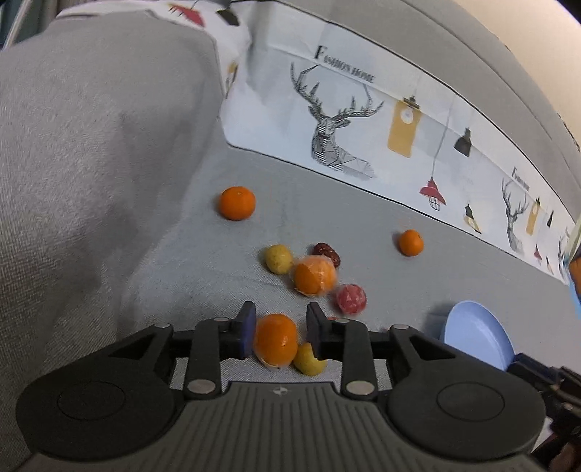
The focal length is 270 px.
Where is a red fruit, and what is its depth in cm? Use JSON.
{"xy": [352, 298], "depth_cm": 24.9}
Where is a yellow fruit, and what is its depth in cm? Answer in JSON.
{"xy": [305, 361], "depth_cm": 19.6}
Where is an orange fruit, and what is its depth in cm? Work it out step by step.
Pixel: (236, 205)
Opposite edges: (219, 203), (255, 203)
Apparent size = 255 − 219 = 36 px
Physical size ≈ 3.8 cm
Depth = focal length × physical size ÷ apparent size = 270 × 3.8 ÷ 36 = 28.5 cm
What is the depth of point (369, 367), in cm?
6.9
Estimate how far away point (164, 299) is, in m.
0.203
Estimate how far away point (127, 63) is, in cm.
12.3
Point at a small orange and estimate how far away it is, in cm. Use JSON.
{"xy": [410, 243], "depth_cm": 35.1}
